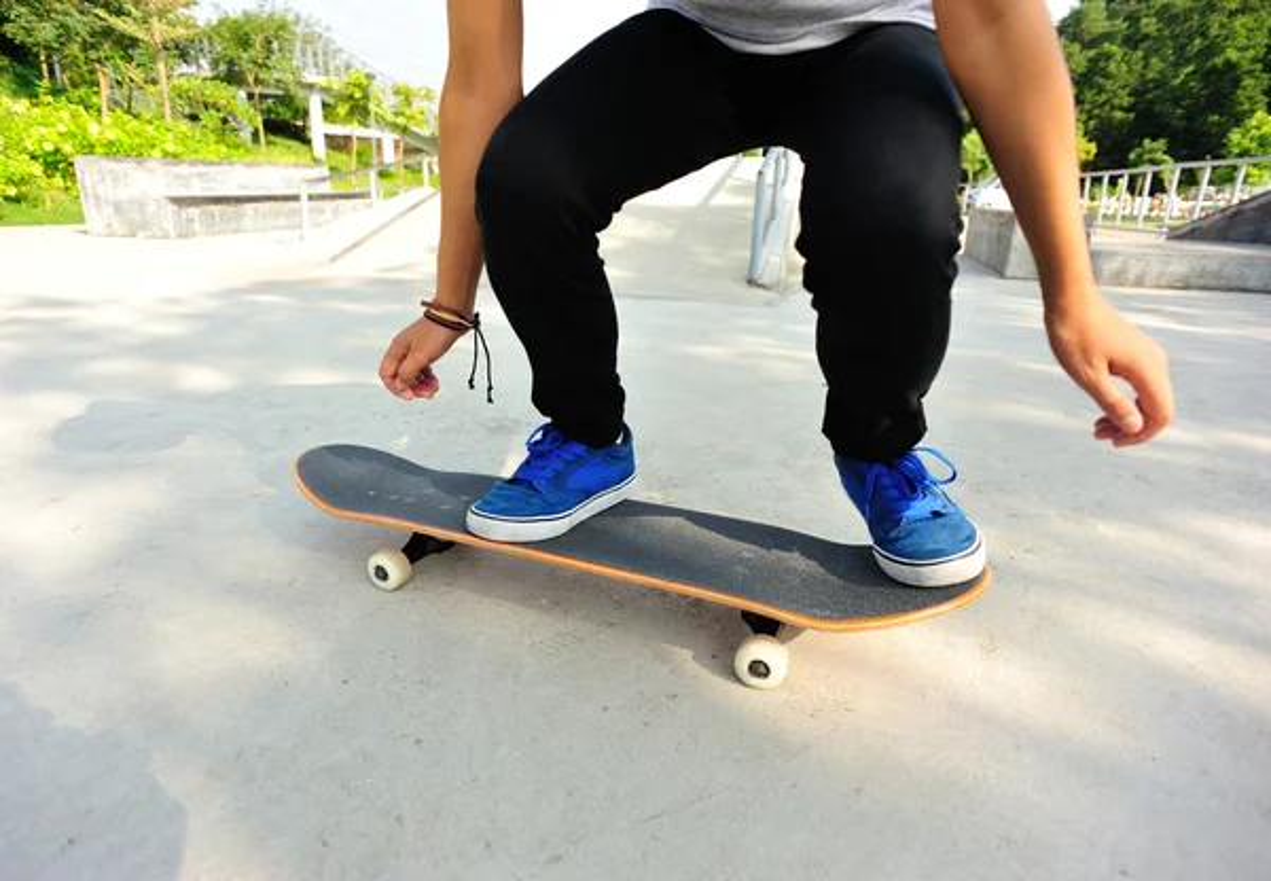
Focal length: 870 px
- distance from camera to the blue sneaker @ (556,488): 100.9 centimeters
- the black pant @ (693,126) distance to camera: 91.1 centimeters
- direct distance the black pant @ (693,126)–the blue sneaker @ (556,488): 42.8 centimeters
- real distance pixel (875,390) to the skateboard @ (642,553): 30.8 centimeters
